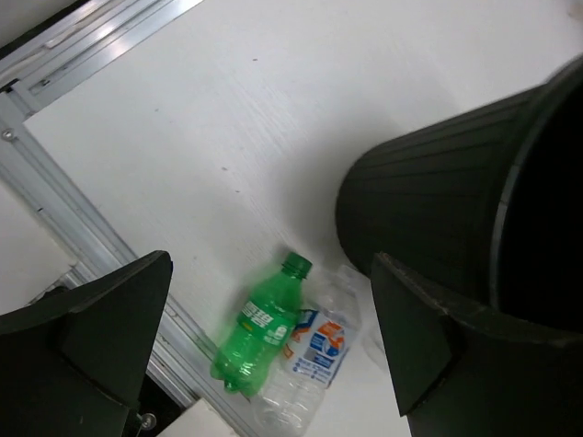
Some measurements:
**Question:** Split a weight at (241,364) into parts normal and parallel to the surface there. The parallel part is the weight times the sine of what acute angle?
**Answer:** 20 degrees

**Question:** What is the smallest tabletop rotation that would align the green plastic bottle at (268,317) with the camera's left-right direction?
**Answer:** 61 degrees

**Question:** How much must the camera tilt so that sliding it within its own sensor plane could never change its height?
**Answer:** 15 degrees

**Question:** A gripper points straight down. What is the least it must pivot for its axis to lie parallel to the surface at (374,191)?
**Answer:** 5 degrees

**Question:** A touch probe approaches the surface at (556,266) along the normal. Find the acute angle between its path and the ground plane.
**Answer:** 72 degrees

